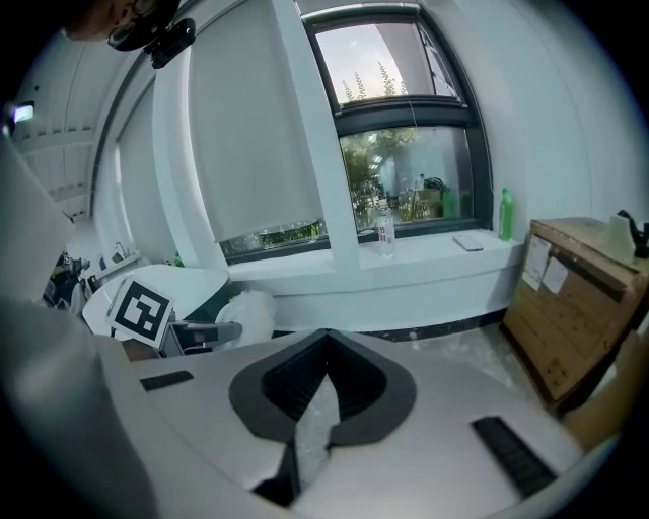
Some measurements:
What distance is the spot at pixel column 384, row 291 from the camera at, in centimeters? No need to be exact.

In this image, the depth of the spot at pixel column 384, row 291 is roughly 58 cm.

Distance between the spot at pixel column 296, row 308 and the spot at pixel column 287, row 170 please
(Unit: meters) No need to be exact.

The segment joining the spot at pixel column 296, row 308 and the spot at pixel column 287, row 170 has a length of 0.64 m.

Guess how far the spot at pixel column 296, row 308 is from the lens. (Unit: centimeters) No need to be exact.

The estimated depth of the spot at pixel column 296, row 308 from the camera is 70 cm.

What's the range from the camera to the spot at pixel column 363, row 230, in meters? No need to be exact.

From the viewpoint of this photo, the spot at pixel column 363, row 230 is 0.83 m away.

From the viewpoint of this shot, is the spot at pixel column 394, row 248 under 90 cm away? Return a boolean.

True

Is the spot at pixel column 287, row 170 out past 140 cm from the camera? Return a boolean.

False

